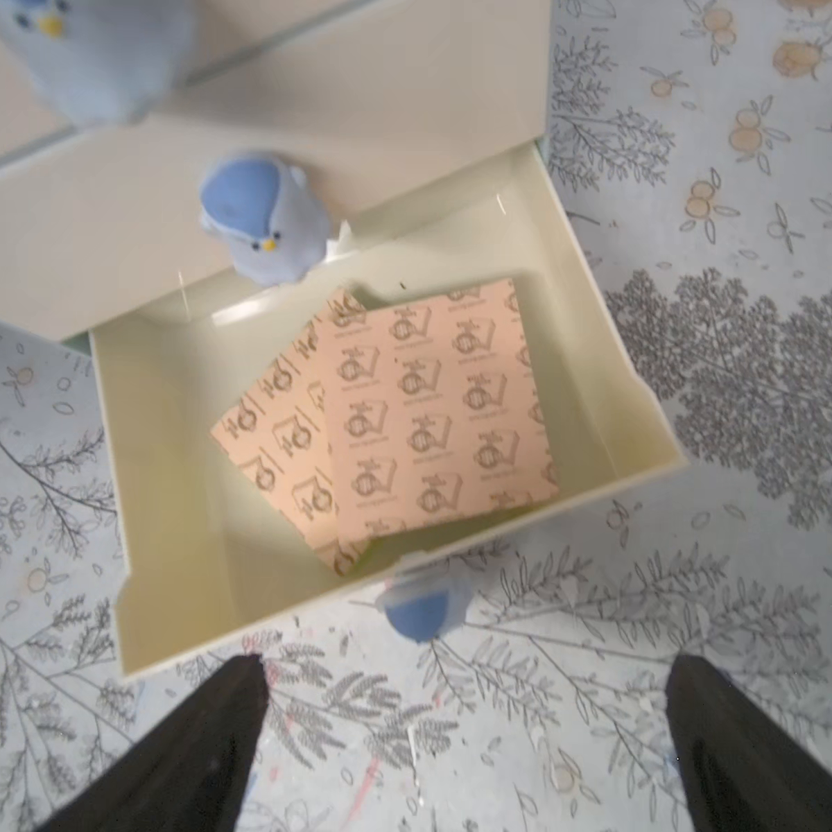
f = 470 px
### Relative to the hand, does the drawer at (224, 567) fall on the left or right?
left

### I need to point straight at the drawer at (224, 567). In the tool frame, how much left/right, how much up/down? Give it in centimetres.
left by 9.8 centimetres, down by 4.7 centimetres

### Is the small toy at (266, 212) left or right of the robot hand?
left

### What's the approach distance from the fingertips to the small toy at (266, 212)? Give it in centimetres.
around 5.7 centimetres

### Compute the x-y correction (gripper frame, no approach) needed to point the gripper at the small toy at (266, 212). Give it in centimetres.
left by 4.9 centimetres, up by 7.9 centimetres

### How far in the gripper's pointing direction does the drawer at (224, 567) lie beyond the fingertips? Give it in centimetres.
around 7.9 centimetres

